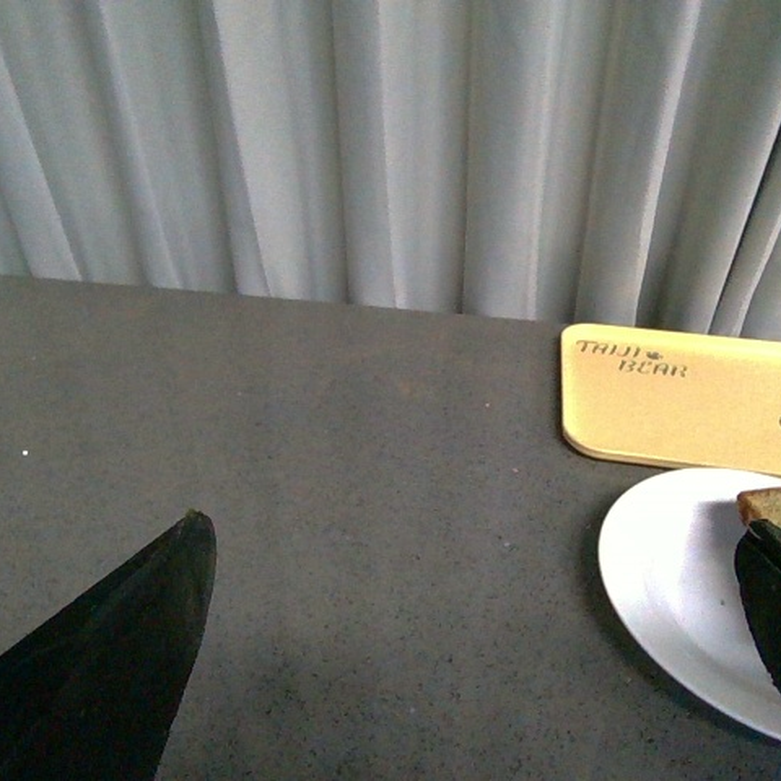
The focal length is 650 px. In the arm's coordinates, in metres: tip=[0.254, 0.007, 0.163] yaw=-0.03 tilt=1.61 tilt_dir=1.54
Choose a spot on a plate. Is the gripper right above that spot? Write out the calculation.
Plate: at (674, 571)
Where the gripper would land: below the picture
Offset right in the picture: about 0.161 m
Offset up in the picture: about 0.228 m
Picture right, in the arm's axes = (cos(yaw), sin(yaw)) = (cos(-0.03), sin(-0.03)) = (1.000, -0.030)
Picture up, in the arm's axes = (-sin(yaw), cos(yaw)) = (0.030, 1.000)
Move = offset right * picture right + offset up * picture up = 0.161 * (1.000, -0.030) + 0.228 * (0.030, 1.000) = (0.168, 0.223) m
New position = tip + move = (0.254, 0.007) + (0.168, 0.223) = (0.422, 0.230) m
Length of the move = sqrt(0.168^2 + 0.223^2) = 0.279 m
Lined up (within 0.02 m)? 0.279 >= 0.02, so no
